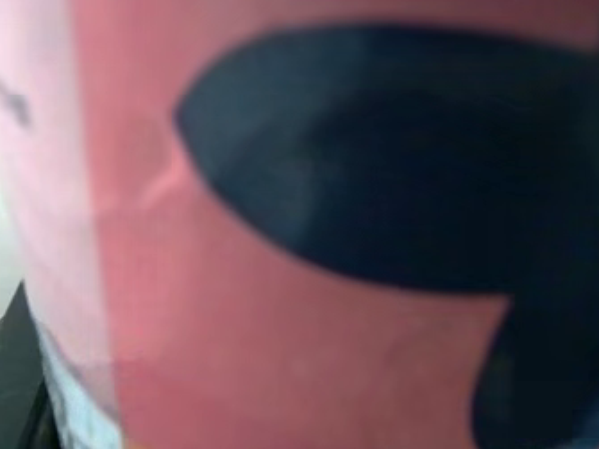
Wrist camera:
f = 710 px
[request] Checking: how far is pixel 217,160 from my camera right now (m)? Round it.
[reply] 0.05
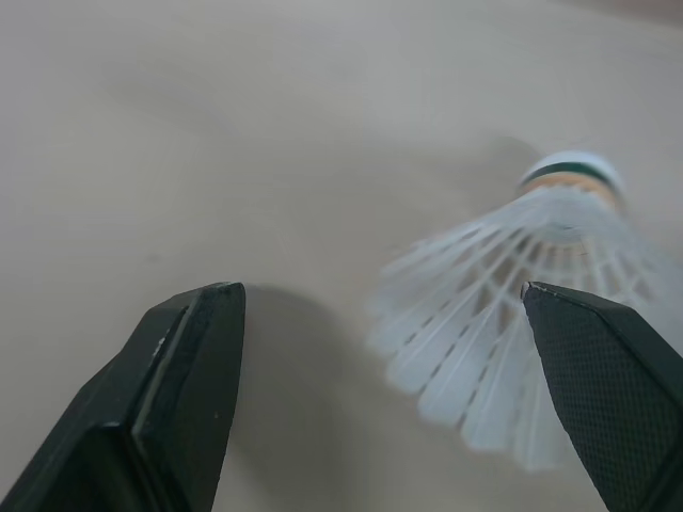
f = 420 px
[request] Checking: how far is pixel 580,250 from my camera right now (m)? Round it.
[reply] 0.12
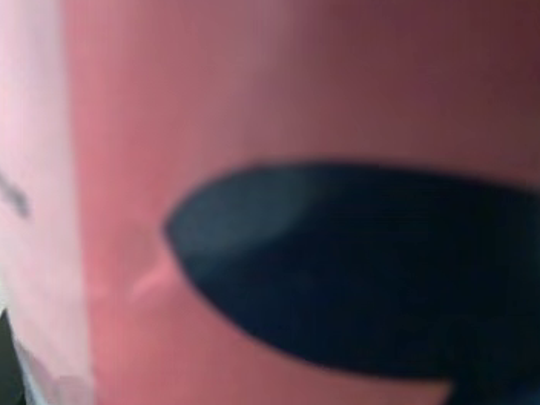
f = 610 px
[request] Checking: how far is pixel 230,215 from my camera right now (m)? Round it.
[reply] 0.05
